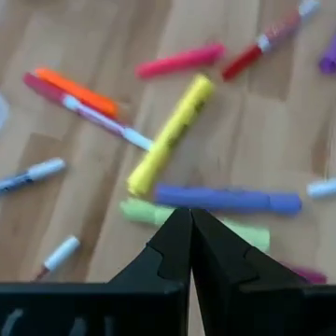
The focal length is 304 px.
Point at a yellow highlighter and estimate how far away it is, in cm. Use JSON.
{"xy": [171, 135], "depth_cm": 25.8}
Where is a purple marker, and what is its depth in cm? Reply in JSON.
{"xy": [228, 199], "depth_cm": 24.5}
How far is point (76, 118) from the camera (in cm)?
27.6
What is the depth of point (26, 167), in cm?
26.3
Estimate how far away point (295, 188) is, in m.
0.265
